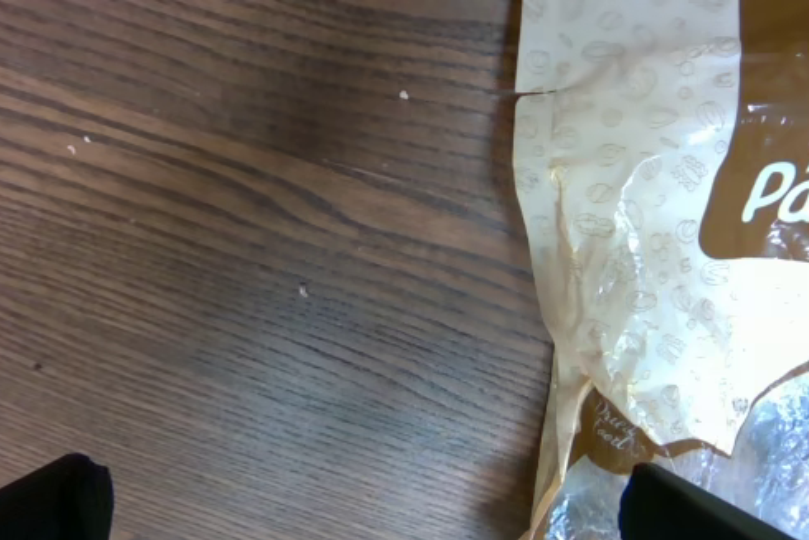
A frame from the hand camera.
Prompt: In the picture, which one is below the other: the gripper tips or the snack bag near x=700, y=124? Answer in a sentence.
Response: In the picture, the gripper tips are below the snack bag near x=700, y=124.

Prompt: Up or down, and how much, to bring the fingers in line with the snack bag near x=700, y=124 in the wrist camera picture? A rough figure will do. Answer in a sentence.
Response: It's 0.06 m up.

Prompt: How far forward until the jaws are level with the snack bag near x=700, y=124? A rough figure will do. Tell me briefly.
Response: Roughly 0.04 m ahead of the tips.

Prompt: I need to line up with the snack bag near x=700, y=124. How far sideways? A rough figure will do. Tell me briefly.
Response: Approximately 0.07 m right.

